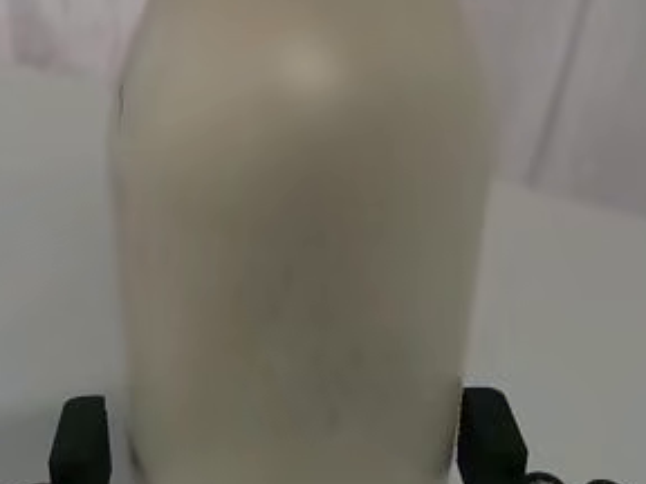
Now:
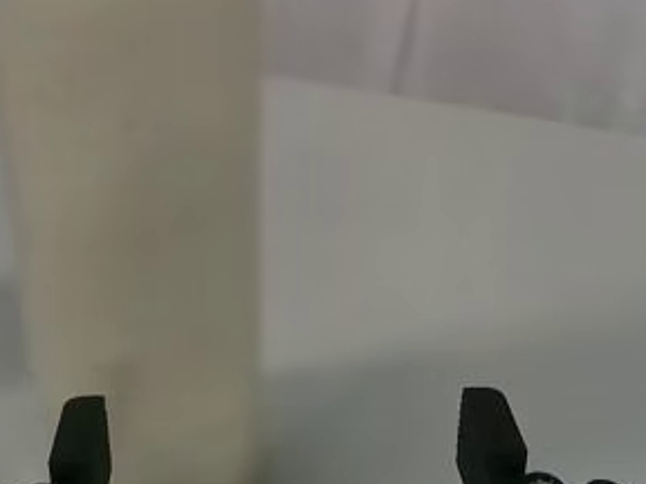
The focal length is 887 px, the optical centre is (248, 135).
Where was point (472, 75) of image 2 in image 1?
[621, 167]
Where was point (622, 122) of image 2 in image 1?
out of view
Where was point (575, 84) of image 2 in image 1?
out of view
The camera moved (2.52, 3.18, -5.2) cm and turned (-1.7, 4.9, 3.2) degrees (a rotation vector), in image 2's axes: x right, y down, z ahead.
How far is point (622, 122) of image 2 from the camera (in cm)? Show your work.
In image 1: out of view, so can't triangulate
Depth ≈ 55.1 cm
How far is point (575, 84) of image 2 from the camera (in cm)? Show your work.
In image 1: out of view, so can't triangulate
Depth ≈ 55.4 cm
